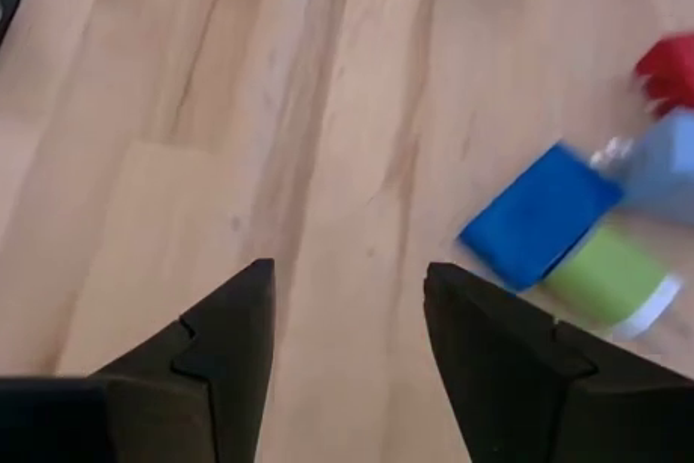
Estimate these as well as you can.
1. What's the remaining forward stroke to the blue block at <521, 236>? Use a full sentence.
Measured along the approach axis, the fingertips are short of the blue block at <521, 236> by 8.4 centimeters.
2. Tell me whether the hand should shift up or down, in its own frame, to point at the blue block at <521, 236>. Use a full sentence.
To aim directly at the blue block at <521, 236>, the end effector must shift, in its own frame, down.
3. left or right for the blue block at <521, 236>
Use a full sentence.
To reach the blue block at <521, 236>, the hand has to go right.
